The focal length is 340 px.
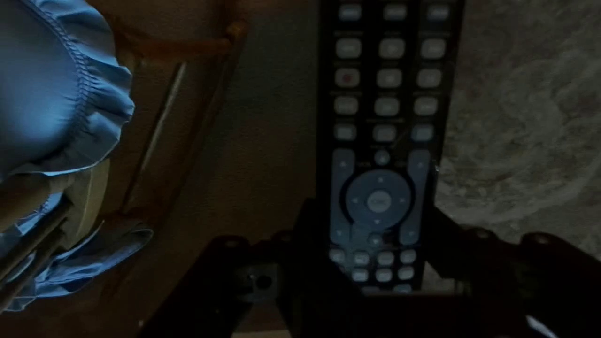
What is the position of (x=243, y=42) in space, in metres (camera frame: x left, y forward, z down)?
(0.117, 0.686, -0.258)

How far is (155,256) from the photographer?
0.871 m

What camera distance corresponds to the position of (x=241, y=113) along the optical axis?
75.4cm

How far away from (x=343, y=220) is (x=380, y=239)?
0.058ft

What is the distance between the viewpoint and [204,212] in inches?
32.61

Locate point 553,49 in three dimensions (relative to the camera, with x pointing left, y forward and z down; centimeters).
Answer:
(-12.9, 17.7, -6.3)

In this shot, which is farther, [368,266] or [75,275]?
[75,275]

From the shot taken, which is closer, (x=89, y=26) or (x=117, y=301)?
(x=89, y=26)

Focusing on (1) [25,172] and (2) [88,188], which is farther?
(2) [88,188]

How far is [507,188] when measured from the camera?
0.657 ft

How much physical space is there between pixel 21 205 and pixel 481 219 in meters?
0.367

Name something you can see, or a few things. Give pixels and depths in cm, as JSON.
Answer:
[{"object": "black remote control", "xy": [382, 118], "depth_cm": 12.5}]

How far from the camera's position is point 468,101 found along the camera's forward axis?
18.7 centimetres

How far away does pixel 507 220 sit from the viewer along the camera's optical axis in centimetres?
20.6

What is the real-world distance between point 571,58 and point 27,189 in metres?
0.415

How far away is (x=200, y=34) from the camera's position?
2.339 ft

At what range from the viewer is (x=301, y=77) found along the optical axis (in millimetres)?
724

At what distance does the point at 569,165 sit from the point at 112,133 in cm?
36.6
